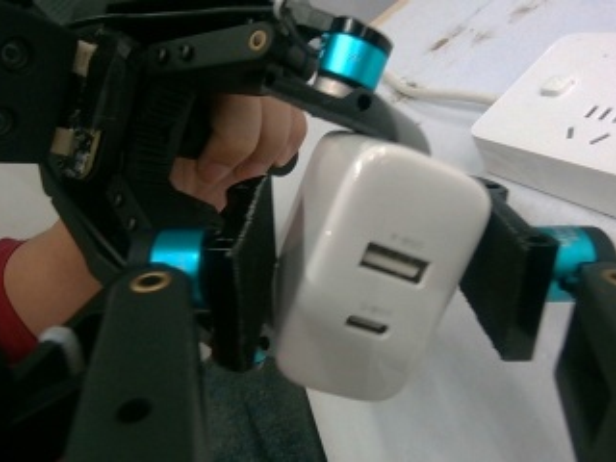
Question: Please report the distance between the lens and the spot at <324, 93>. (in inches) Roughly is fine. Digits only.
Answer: 4

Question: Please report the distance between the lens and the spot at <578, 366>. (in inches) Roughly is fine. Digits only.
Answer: 3

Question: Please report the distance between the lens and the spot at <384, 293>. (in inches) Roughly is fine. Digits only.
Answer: 4

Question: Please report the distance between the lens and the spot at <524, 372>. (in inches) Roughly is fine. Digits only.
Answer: 6

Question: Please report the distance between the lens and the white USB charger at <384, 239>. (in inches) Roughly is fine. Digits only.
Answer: 4

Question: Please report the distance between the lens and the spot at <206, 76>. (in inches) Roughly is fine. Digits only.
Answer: 5

